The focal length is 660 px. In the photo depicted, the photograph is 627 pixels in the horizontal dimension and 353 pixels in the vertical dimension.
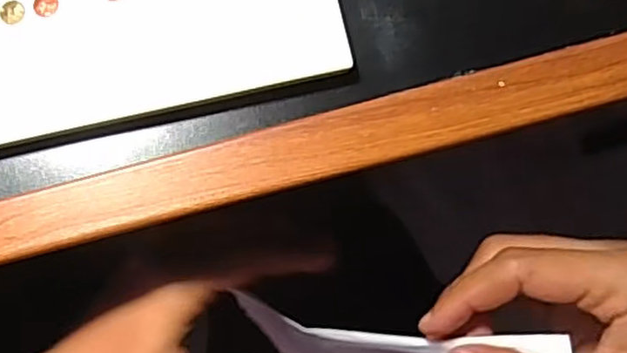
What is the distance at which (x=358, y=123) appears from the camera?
262mm

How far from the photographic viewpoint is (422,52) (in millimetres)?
273

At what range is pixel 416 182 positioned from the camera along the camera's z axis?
105.1 centimetres

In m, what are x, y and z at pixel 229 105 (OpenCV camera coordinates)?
(-0.035, -0.028, 0.264)

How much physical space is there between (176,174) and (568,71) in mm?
152

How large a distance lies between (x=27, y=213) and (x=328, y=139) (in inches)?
4.72

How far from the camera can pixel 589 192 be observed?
1106mm

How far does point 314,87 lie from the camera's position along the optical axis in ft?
0.878

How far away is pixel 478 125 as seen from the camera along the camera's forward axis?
268mm

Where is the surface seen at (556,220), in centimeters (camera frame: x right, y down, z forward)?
(35.2, 6.8, 109.8)

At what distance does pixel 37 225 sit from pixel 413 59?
0.160 m

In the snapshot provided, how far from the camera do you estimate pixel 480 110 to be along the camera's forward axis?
268mm

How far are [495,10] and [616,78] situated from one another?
50 millimetres

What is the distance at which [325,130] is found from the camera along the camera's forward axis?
0.855 ft

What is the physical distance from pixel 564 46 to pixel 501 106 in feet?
0.117

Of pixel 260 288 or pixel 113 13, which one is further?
pixel 260 288

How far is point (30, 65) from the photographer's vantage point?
241 mm

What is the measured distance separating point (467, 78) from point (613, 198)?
934mm

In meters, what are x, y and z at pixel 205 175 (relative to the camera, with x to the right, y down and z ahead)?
(-0.042, 0.000, 0.251)
